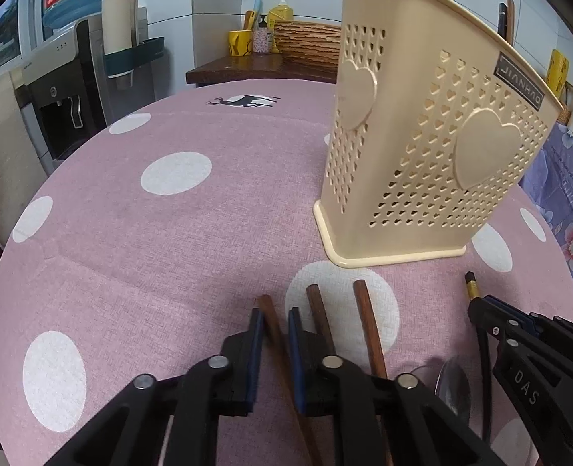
At what distance from the camera does the spot at pixel 206,80 appear? 55.3 cm
Need the closer of the spot at pixel 311,65 and the spot at pixel 315,300 to the camera. The spot at pixel 315,300
Say how far the spot at pixel 165,145 is from the spot at pixel 311,65. 51.4 cm
